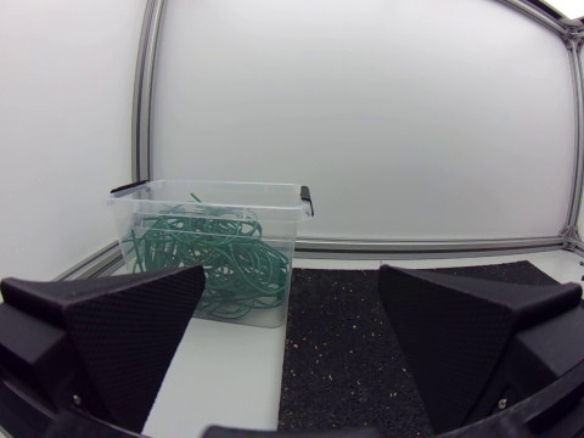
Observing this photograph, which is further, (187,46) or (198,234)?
(187,46)

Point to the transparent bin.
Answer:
[209, 202]

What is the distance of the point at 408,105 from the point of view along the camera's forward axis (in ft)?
1.85

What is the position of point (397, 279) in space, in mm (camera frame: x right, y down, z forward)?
(37, 22, 91)

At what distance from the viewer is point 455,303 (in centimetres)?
5.7

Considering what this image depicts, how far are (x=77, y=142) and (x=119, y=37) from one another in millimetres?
259

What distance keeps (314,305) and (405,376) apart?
17.9cm

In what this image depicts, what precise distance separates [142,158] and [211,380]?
517 millimetres

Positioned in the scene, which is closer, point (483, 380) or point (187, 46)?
point (483, 380)

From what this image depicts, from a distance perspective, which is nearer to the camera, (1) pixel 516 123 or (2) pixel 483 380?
(2) pixel 483 380

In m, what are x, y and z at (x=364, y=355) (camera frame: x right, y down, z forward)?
(0.085, 0.164, 0.292)

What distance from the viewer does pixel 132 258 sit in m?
0.34

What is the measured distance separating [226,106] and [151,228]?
1.232ft

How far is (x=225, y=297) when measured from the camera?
1.147 ft

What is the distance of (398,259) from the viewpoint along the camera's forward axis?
60.3 centimetres

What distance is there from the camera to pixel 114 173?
511mm

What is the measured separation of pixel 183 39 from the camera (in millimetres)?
534

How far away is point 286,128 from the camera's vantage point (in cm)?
59.0
